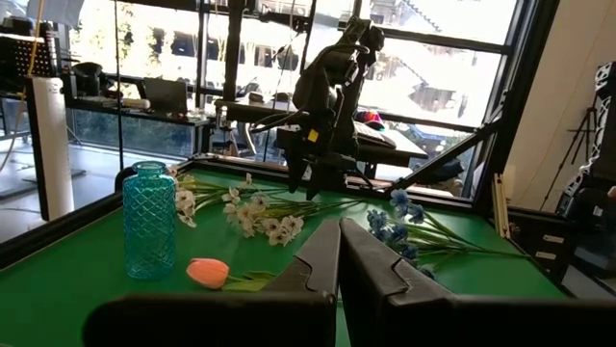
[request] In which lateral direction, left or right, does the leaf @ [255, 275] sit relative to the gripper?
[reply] left
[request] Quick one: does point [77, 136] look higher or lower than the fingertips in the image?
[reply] higher
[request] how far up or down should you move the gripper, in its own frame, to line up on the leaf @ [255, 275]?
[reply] down by 199 mm
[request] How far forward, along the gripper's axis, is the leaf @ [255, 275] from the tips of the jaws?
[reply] 236 mm
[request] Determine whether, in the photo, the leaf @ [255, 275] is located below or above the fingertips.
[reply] below
